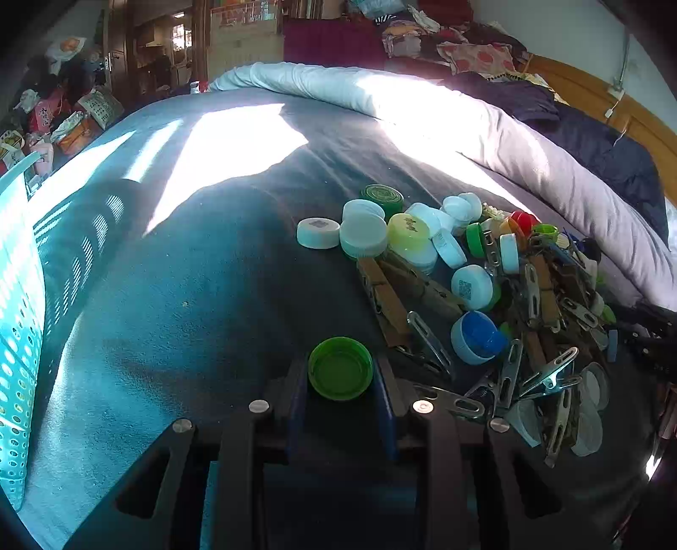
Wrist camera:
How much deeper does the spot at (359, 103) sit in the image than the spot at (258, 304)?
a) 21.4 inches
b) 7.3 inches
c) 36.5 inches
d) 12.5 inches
d
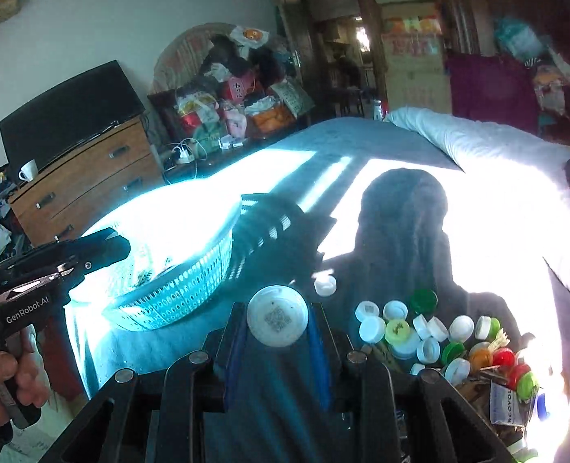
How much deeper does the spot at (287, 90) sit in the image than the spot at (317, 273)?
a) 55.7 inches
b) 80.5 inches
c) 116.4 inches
a
